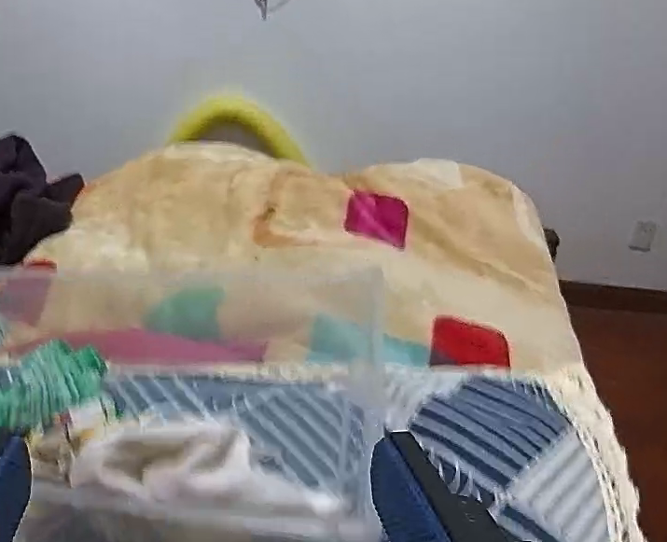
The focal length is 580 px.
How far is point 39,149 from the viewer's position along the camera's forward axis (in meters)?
1.558

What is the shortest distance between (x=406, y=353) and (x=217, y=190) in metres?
0.363

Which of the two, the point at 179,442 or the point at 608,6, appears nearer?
the point at 179,442

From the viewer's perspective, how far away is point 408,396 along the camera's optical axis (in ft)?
1.035

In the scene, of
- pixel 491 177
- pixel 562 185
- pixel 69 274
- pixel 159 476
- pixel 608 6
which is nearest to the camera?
pixel 159 476

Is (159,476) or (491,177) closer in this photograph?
(159,476)

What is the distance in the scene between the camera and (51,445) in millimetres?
193

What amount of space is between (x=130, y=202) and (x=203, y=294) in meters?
0.519

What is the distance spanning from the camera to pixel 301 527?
0.560ft

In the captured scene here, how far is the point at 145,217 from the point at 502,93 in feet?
3.610

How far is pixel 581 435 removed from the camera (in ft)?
0.955

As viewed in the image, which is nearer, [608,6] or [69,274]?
[69,274]

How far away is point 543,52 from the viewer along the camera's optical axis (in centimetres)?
141.4

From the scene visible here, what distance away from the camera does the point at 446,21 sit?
1390 millimetres

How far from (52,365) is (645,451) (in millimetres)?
1389

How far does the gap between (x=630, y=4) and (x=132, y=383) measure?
5.276 ft

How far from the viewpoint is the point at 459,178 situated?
84.3cm

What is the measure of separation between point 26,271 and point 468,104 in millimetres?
1379

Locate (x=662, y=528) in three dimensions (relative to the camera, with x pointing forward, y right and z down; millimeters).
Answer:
(1031, 763, 531)

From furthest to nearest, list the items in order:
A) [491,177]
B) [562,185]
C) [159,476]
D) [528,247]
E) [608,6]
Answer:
1. [562,185]
2. [608,6]
3. [491,177]
4. [528,247]
5. [159,476]

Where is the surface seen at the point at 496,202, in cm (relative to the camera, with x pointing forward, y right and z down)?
(81.7, 24.1, -9.9)

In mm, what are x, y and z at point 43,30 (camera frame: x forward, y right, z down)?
(1387, -785, -705)

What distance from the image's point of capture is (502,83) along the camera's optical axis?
146.2 cm
